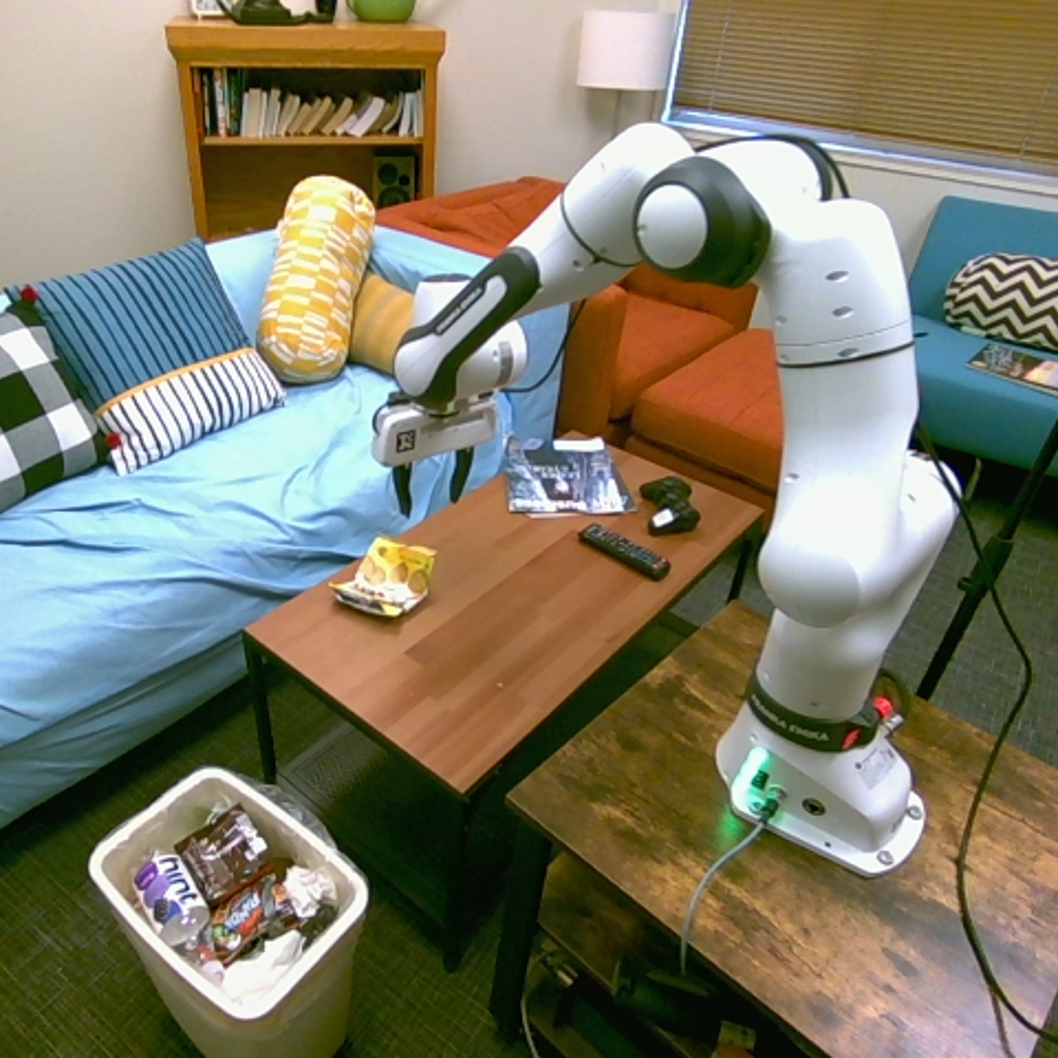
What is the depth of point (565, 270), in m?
0.901
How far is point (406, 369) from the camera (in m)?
1.046
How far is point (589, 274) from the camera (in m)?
0.901
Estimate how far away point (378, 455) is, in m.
1.211
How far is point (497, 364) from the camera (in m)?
1.079
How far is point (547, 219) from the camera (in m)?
0.900
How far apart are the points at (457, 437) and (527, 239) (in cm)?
39.3
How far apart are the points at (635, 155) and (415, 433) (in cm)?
50.7
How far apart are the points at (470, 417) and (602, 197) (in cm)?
46.8
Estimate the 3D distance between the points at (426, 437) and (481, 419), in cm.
9.7
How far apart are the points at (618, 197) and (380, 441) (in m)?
0.486
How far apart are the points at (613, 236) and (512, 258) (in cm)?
11.0
